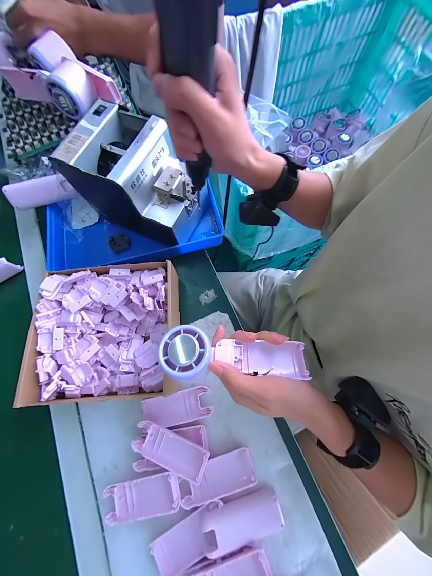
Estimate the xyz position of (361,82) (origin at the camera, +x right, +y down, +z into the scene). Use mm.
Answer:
(503, -706, 702)

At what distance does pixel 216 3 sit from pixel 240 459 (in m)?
0.450

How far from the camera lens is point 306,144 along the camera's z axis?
73.4cm

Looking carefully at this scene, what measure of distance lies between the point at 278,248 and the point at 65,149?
503 mm

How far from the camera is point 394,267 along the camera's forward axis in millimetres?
192

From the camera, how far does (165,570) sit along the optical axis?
0.836 feet

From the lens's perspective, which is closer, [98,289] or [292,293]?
[98,289]

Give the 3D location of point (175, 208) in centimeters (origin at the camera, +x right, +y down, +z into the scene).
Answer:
(-6.4, -12.7, 32.6)

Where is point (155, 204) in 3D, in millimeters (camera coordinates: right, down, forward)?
(-97, -134, 327)

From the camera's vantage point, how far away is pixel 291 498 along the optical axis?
0.909ft

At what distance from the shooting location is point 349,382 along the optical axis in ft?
0.845

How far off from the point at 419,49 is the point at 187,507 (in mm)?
1099

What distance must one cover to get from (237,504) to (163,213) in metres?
0.424

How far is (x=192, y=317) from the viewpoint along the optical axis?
14.09 inches

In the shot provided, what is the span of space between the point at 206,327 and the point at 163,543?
0.276 m

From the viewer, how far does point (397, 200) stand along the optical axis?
0.613 ft

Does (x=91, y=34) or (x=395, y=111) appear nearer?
(x=91, y=34)

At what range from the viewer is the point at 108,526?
0.887 ft

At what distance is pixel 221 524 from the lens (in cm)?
26.0

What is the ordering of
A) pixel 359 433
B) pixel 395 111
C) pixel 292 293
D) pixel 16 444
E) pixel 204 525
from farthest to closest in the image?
pixel 395 111
pixel 16 444
pixel 292 293
pixel 204 525
pixel 359 433

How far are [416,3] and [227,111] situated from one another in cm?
82.9

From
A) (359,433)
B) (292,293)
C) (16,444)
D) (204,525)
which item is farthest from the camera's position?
(16,444)

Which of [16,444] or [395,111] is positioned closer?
[16,444]
